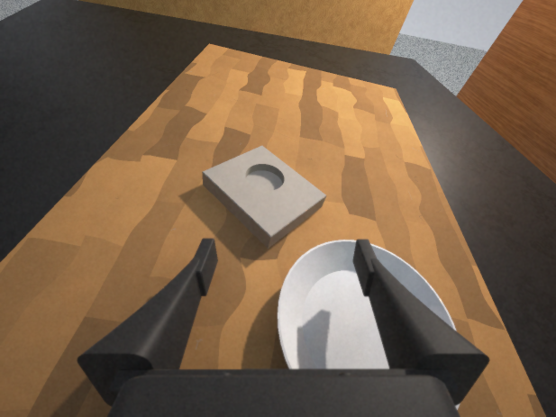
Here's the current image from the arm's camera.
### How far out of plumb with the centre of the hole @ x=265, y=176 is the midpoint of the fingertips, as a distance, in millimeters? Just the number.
67

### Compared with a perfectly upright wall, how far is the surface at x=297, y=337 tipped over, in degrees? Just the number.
51

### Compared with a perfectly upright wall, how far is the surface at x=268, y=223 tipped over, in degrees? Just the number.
90

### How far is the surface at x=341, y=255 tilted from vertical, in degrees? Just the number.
50

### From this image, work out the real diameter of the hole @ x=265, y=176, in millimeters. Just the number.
29

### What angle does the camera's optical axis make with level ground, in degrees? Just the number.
49

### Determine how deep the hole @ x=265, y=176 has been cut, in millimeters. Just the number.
7

